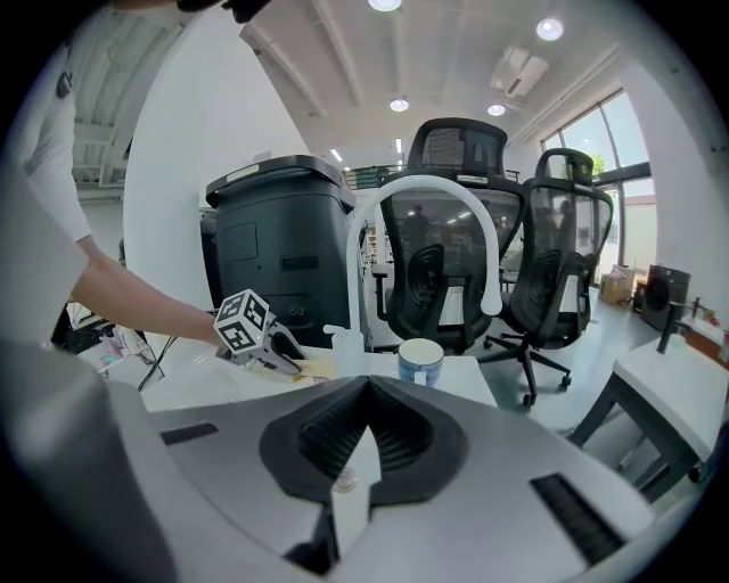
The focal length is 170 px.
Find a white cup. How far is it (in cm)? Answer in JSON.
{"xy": [419, 362], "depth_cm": 24.7}
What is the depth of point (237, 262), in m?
0.519
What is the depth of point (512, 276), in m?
1.510
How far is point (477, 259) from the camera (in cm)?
58.3
